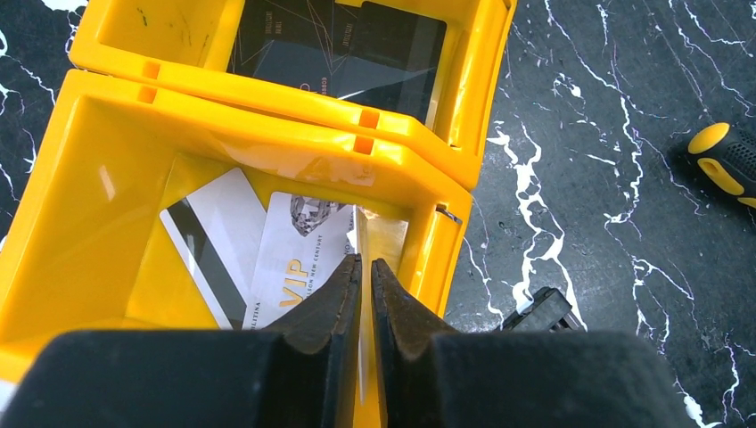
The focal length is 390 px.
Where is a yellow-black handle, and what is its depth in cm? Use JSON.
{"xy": [723, 146], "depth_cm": 20.3}
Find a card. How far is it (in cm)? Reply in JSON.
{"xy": [213, 222], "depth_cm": 22.0}
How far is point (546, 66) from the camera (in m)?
0.235
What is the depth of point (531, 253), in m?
0.222
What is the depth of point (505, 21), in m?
0.202
